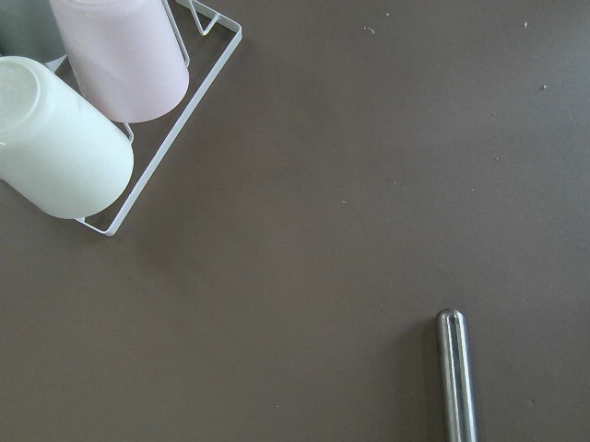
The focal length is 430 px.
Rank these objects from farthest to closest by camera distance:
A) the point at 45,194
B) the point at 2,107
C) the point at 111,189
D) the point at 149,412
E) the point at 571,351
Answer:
the point at 571,351
the point at 149,412
the point at 111,189
the point at 45,194
the point at 2,107

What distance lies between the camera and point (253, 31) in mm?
418

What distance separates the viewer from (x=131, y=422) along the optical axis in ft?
1.119

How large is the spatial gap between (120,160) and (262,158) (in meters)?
0.142

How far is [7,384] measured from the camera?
1.113ft

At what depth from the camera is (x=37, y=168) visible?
0.240m

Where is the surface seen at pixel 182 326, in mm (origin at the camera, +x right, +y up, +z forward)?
(-94, -86, 359)

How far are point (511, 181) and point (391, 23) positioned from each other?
19.7 centimetres

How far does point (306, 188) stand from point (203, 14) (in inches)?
7.76

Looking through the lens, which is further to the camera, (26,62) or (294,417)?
(294,417)

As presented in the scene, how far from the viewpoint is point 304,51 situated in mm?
419

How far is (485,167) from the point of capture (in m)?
0.409

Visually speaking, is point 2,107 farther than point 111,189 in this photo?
No

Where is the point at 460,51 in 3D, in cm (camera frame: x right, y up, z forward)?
(16.6, 17.4, 43.2)

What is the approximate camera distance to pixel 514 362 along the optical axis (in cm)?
37.4

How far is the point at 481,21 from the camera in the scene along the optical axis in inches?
17.35

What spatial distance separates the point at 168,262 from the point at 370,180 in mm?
195

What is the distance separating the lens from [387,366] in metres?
0.366

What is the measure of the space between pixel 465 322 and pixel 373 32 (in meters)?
0.290

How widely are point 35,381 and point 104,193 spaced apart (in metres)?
0.179

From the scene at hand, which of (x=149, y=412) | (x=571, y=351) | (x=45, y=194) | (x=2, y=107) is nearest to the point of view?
(x=2, y=107)

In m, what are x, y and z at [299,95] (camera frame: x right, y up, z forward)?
(0.004, 0.122, 0.409)

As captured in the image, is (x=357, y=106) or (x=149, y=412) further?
(x=357, y=106)
